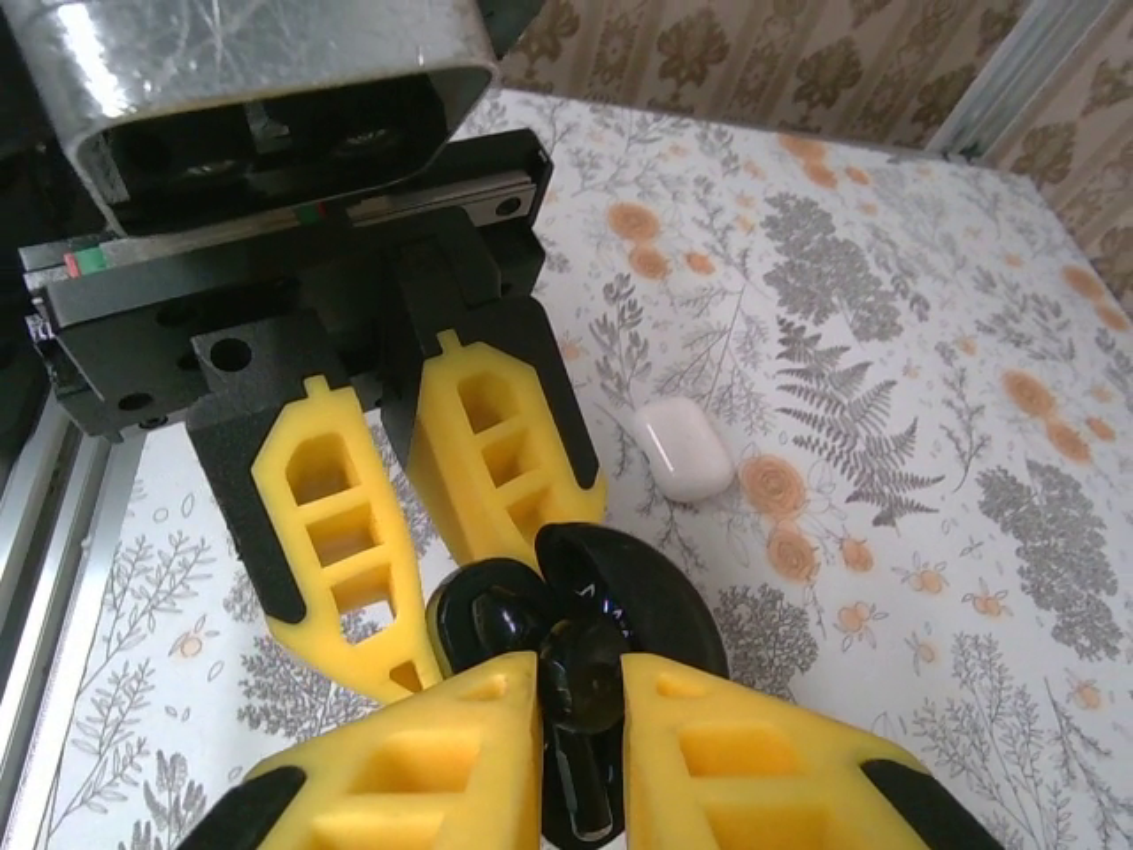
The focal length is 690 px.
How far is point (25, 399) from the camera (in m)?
0.31
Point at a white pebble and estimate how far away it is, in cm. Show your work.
Position in the image: (685, 447)
Edges: (652, 400), (709, 496)
Size in the image = √((709 − 652)² + (496 − 400)²) = 112 px
True size ≈ 6.0 cm
Distance = focal length × true size / size in the image = 690 × 6.0 / 112 = 37.0 cm
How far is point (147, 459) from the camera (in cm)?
31.4
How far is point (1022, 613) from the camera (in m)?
0.38
